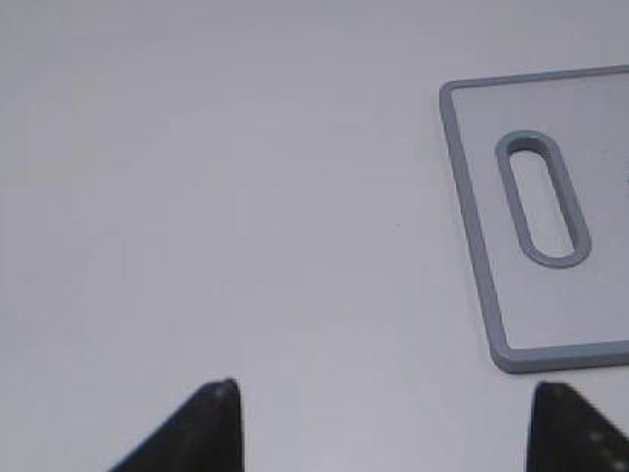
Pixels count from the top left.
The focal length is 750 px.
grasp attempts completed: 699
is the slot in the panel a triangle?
No, it's a long rounded oval.
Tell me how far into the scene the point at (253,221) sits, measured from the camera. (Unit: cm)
about 45.9 centimeters
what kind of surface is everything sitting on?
It's a plain, smooth, pale surface.
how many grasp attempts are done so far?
699 grasp attempts have been completed.
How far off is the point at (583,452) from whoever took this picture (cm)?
about 9.1 centimeters
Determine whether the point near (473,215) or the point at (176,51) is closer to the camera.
the point near (473,215)
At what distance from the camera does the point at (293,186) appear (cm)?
about 47.5 centimeters
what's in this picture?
A wrist camera view of a plain pale surface with a grey-edged flat panel that has a rounded slot in it on the right, and two dark blurry gripper fingers at the bottom.
